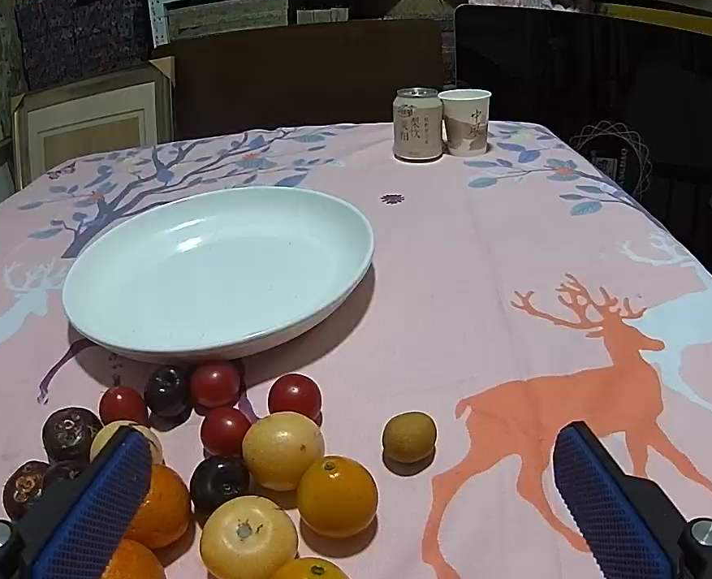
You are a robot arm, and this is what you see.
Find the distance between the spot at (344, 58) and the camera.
roughly 138 cm
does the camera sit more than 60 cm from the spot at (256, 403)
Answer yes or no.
no
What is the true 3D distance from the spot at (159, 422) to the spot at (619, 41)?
roughly 154 cm
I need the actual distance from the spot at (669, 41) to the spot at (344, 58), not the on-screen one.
roughly 103 cm
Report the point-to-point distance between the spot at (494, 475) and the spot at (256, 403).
roughly 15 cm
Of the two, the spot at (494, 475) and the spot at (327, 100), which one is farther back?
the spot at (327, 100)
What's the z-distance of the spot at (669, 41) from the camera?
roughly 119 cm
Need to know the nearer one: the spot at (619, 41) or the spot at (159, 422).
the spot at (159, 422)
